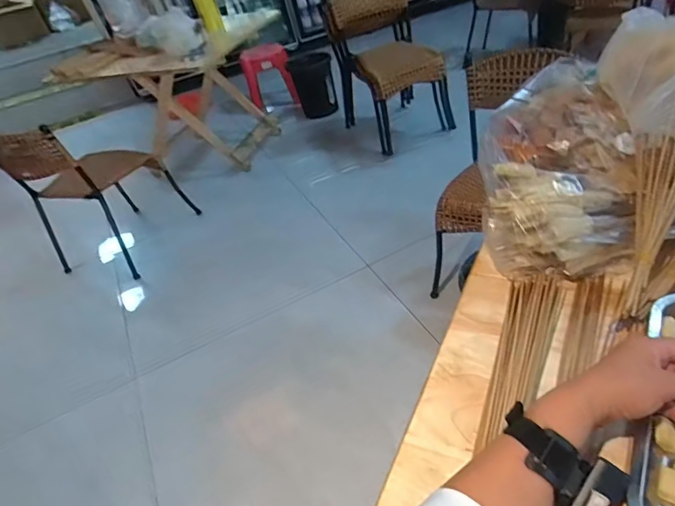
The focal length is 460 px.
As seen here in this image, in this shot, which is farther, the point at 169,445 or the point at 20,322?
the point at 20,322

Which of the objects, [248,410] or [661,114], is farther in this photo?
[248,410]

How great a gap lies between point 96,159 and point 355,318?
124.4 centimetres

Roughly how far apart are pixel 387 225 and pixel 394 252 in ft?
0.504

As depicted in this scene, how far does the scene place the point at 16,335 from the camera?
5.915 feet

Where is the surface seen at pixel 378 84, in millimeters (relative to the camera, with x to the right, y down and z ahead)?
(195, -718, 2082)

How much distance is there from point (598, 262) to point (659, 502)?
29.9cm

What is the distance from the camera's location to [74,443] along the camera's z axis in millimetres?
1339

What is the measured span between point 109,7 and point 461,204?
2.030 meters

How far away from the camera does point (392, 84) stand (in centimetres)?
208.7

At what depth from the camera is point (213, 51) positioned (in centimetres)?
229.0

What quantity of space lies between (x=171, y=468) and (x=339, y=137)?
196.0cm

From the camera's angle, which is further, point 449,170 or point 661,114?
point 449,170

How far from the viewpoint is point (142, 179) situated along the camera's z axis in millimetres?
2226

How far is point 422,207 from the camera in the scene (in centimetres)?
227.7

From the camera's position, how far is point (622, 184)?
572 mm

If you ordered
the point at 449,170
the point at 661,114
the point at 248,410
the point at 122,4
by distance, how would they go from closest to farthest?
the point at 661,114 < the point at 248,410 < the point at 449,170 < the point at 122,4

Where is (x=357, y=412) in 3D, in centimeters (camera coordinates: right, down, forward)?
(5.5, 39.8, 112.2)

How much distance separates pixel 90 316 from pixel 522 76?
5.333 feet

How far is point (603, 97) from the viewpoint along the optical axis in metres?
0.616

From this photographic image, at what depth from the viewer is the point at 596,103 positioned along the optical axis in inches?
23.80

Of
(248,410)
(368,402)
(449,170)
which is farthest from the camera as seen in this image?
(449,170)

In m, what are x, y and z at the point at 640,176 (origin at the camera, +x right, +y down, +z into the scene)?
(0.388, -0.098, 0.554)
